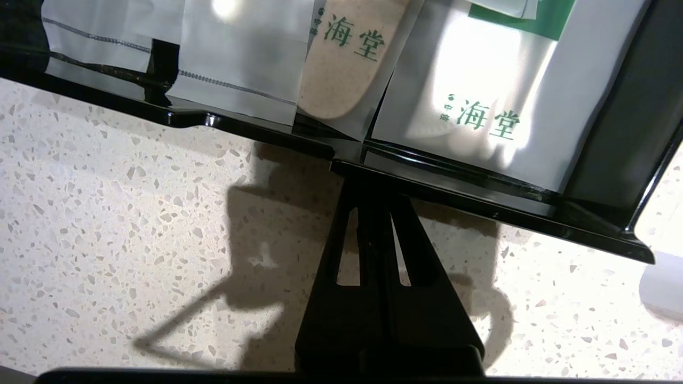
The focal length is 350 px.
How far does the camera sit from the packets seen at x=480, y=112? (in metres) Roughly 0.126 metres.
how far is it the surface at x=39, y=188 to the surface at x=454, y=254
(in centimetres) Roughly 18.6 centimetres.
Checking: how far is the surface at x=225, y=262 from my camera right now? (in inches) Roughly 6.1 inches.
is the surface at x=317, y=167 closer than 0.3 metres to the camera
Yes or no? Yes.
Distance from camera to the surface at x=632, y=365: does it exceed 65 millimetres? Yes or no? Yes.
